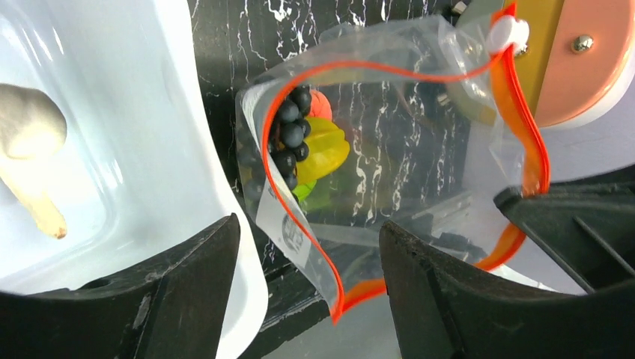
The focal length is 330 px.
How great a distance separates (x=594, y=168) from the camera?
0.614m

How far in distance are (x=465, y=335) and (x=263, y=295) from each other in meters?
0.185

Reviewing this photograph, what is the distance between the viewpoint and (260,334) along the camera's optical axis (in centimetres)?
44.5

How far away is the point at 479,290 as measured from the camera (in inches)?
2.63

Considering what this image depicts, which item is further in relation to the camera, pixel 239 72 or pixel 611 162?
pixel 611 162

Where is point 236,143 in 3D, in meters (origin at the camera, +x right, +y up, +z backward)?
(-0.081, 0.042, -0.347)

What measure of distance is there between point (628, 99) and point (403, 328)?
724 mm

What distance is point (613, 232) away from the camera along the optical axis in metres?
0.172

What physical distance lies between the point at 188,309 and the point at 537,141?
180 millimetres

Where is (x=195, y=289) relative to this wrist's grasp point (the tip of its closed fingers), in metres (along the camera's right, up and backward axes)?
(-0.032, -0.012, 0.055)

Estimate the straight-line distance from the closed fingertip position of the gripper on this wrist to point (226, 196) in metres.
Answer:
0.066

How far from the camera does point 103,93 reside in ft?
0.841

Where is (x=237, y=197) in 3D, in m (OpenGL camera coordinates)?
(-0.084, -0.017, -0.368)

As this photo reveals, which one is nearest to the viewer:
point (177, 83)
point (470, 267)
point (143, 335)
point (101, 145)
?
point (143, 335)

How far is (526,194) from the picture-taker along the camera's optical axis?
0.571ft

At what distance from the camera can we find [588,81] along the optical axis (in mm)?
412

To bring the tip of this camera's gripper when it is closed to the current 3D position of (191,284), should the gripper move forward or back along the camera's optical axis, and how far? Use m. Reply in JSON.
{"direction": "back", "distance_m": 0.058}

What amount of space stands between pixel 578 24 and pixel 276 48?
0.393 metres

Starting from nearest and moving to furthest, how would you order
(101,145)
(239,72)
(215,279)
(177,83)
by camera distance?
1. (215,279)
2. (177,83)
3. (101,145)
4. (239,72)

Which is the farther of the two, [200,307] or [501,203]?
[501,203]

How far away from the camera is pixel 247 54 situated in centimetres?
33.5

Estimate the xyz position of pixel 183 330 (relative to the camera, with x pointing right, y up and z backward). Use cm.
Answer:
(-3.4, -3.9, -8.5)

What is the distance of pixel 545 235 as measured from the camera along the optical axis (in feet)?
0.588

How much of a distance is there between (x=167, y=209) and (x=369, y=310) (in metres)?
0.479

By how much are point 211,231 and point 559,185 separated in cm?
18.6

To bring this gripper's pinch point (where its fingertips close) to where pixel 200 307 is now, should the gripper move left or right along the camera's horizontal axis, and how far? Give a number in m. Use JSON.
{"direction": "left", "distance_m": 0.032}

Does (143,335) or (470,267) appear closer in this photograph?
(143,335)
